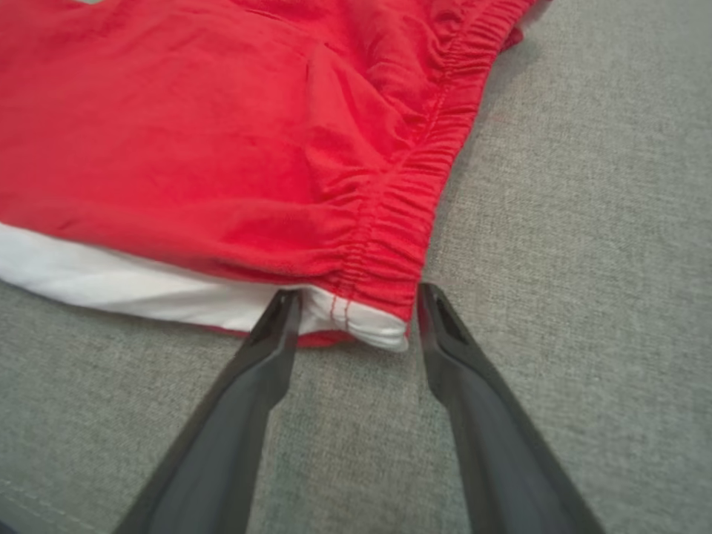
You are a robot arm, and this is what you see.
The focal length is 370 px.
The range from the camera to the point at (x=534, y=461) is 6.1 cm.
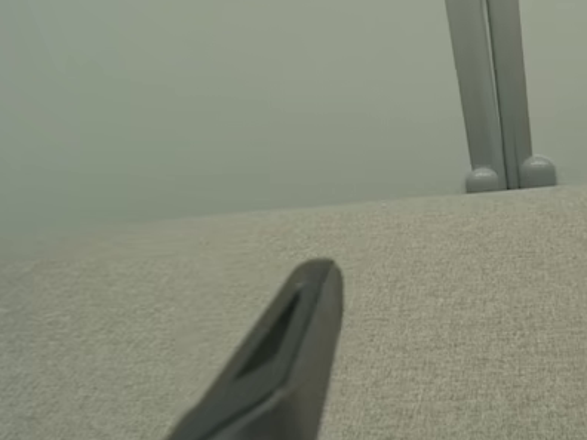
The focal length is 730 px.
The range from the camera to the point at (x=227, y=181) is 81.6 cm.
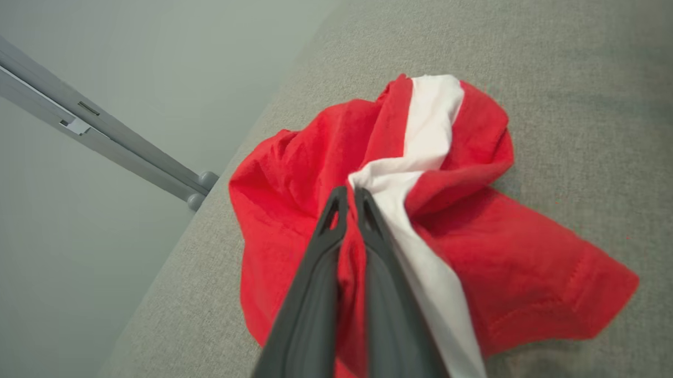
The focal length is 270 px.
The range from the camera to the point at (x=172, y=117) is 58.3 cm.
